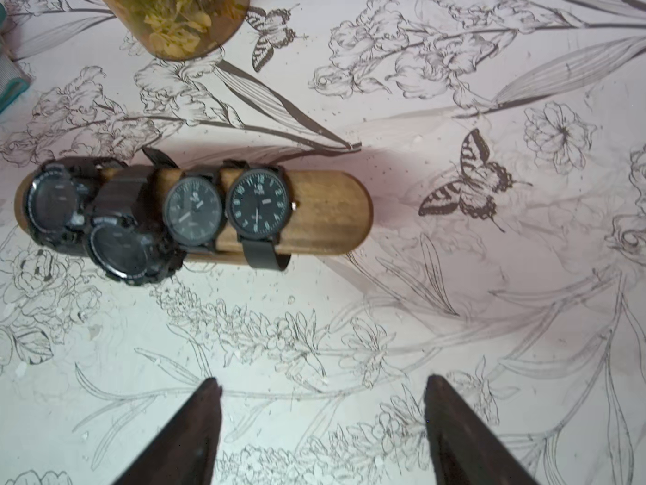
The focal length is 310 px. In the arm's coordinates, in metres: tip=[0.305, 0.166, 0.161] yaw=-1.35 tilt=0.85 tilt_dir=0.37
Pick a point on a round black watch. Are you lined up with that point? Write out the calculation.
Round black watch: pixel (131, 248)
Going straight down, the gripper lands at: (358, 368)
Offset right in the picture ≈ -0.130 m
Offset up in the picture ≈ 0.066 m
Picture right, in the arm's axes = (cos(yaw), sin(yaw)) = (cos(-1.35), sin(-1.35)) = (0.219, -0.976)
Picture up, in the arm's axes = (-sin(yaw), cos(yaw)) = (0.976, 0.219)
Move = offset right · picture right + offset up · picture up = -0.130 · (0.219, -0.976) + 0.066 · (0.976, 0.219) = (0.036, 0.141) m
New position = tip + move = (0.305, 0.166) + (0.036, 0.141) = (0.341, 0.307) m
Distance to move = √(0.036² + 0.141²) = 0.146 m
Lined up (within 0.02 m)? 0.146 ≥ 0.02, so no
